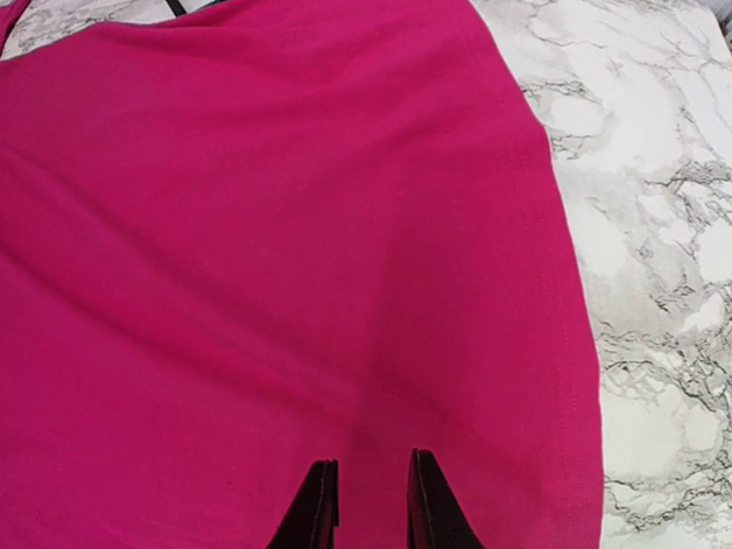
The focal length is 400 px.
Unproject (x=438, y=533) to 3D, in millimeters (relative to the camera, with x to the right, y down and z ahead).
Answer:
(13, 46, 61)

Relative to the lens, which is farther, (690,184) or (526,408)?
(690,184)

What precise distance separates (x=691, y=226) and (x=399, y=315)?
0.180 meters

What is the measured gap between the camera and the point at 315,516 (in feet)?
0.216

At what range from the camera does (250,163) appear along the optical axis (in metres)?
0.181

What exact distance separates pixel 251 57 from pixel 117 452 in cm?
21.7

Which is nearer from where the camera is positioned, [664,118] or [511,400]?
[511,400]

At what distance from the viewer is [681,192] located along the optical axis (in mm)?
182

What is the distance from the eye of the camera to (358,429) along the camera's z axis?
15.7 cm

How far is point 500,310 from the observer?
16.7 centimetres

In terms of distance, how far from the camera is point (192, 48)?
0.198 metres

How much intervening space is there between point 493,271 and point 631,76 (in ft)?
0.569

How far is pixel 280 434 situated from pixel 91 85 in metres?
0.240

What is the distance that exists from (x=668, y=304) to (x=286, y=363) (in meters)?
0.193

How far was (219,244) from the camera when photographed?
0.569 feet

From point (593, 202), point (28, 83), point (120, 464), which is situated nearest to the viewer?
point (120, 464)

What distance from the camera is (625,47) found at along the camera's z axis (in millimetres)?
204

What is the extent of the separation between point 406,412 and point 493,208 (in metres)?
0.098

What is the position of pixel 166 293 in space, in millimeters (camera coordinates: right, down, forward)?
(-92, 9, 169)

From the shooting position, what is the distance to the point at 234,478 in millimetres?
152

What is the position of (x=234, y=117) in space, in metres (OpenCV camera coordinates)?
(-0.067, -0.080, 0.187)

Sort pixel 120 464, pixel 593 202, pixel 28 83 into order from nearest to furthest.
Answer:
pixel 120 464 < pixel 593 202 < pixel 28 83

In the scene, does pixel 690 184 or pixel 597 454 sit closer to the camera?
pixel 597 454
